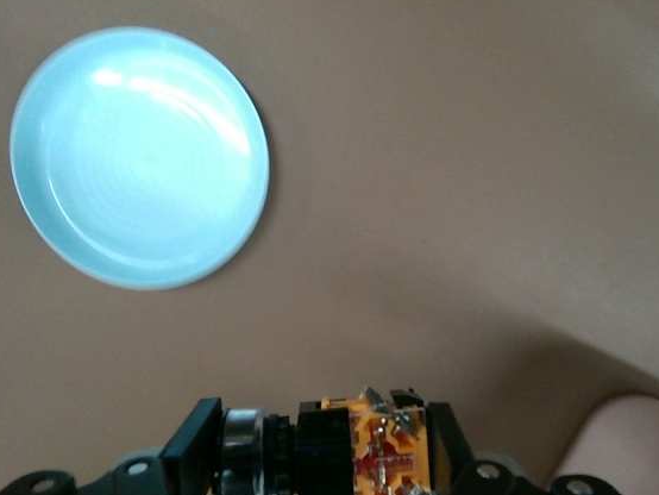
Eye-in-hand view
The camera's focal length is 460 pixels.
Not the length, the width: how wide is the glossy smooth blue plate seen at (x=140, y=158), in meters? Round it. Around 0.18 m.
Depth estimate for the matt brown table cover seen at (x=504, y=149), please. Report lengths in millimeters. Around 364 mm.
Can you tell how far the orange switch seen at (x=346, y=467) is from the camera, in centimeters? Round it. Around 13 cm.
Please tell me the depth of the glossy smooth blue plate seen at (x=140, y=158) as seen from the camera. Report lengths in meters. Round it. Around 0.34 m.
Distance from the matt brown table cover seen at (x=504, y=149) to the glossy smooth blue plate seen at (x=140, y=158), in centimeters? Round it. Around 28 cm.
